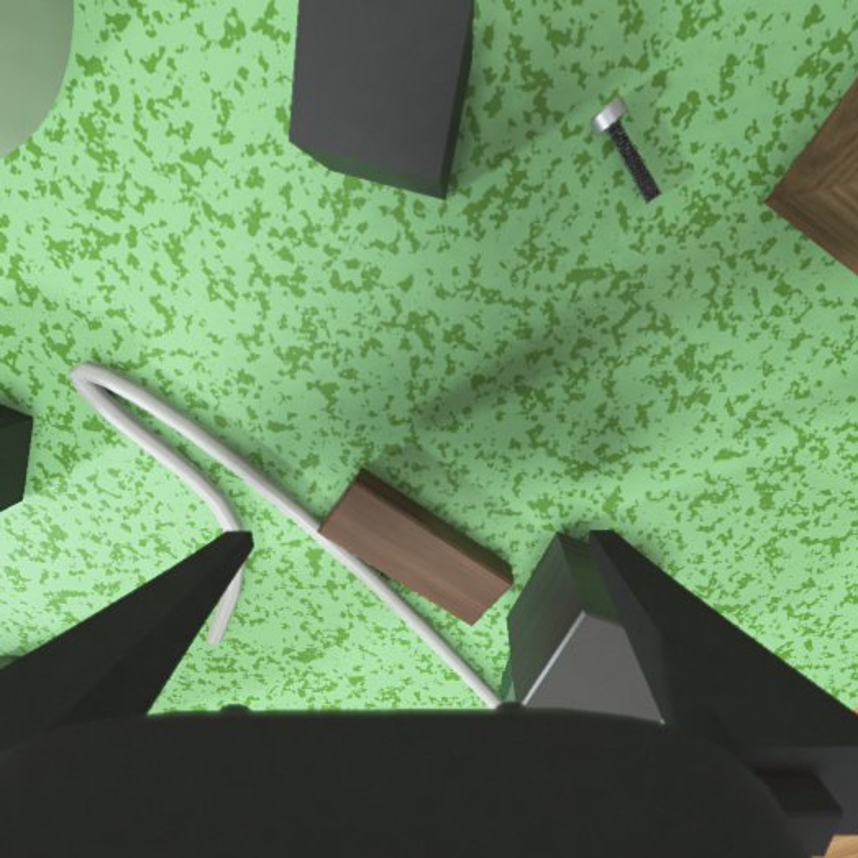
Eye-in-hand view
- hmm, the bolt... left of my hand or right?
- Compared with the jaws, the bolt is off to the right.
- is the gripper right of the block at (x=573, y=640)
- Nope
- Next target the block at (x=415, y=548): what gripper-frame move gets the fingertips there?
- Measured from the fingertips in the gripper frame, the block at (x=415, y=548) lies 4 millimeters to the left, 17 millimeters down and 21 millimeters forward.
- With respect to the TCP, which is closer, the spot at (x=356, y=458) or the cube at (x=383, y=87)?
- Of the two candidates, the spot at (x=356, y=458) and the cube at (x=383, y=87), the one nearest the TCP is the spot at (x=356, y=458).
